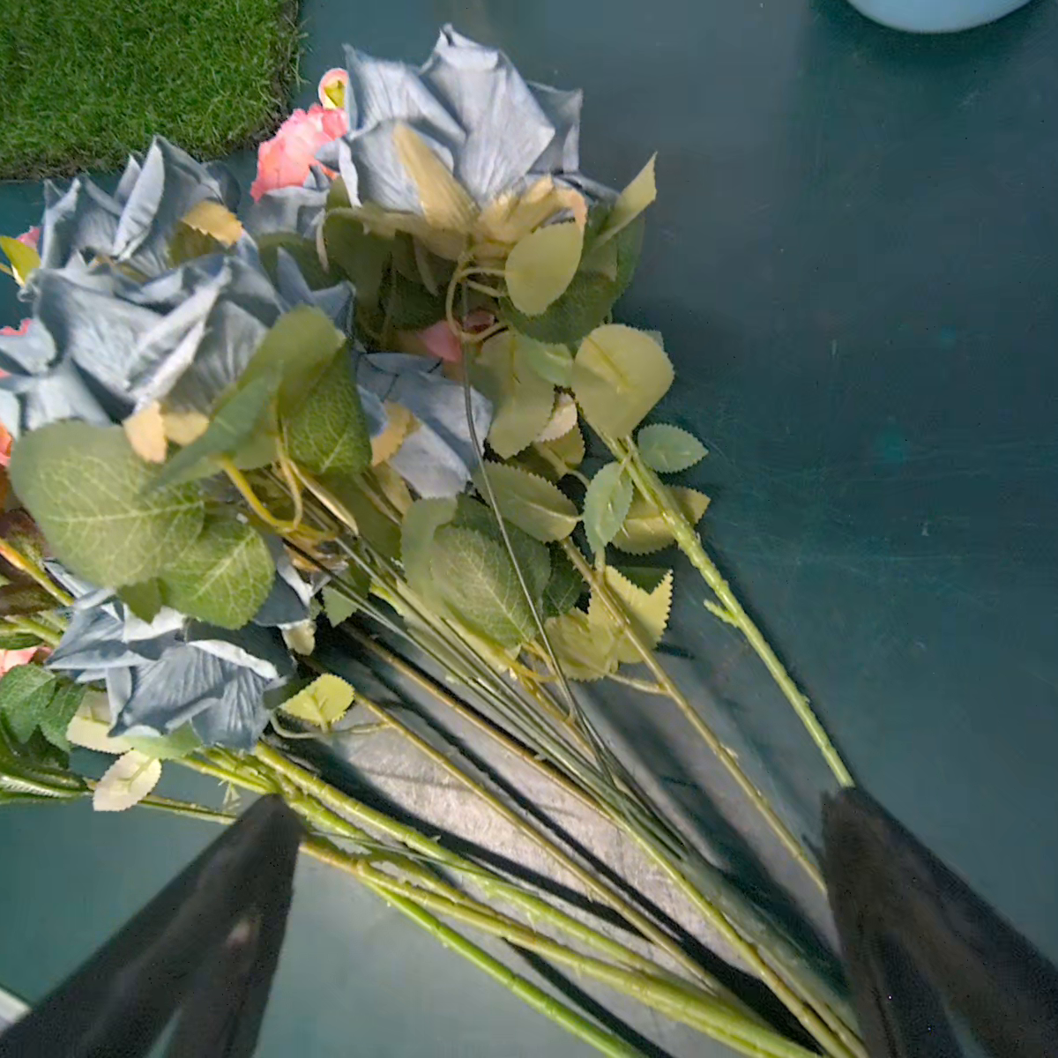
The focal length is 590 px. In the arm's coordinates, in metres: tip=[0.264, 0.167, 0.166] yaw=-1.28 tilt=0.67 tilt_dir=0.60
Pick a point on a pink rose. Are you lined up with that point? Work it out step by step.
Pink rose: at (314, 126)
Where the gripper would land, going straight down: (636, 702)
Gap right in the image ~ -0.124 m
Gap up in the image ~ 0.217 m
Image right, in the arm's axes = (cos(yaw), sin(yaw)) = (cos(-1.28), sin(-1.28)) = (0.287, -0.958)
Image up, in the arm's axes = (-sin(yaw), cos(yaw)) = (0.958, 0.287)
Move = gap right * image right + gap up * image up = -0.124 * (0.287, -0.958) + 0.217 * (0.958, 0.287) = (0.172, 0.181) m
Goal = tip + move = (0.264, 0.167) + (0.172, 0.181) = (0.436, 0.348) m
Length of the move = sqrt(0.172**2 + 0.181**2) = 0.250 m
Lined up (within 0.02 m)? 0.250 >= 0.02, so no
